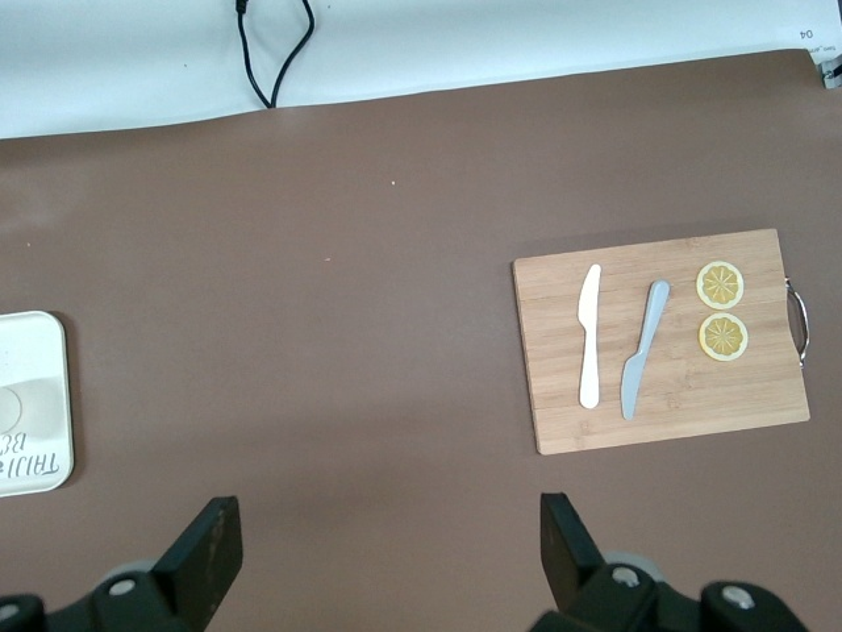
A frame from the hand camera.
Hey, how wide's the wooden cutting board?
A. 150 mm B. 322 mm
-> B. 322 mm
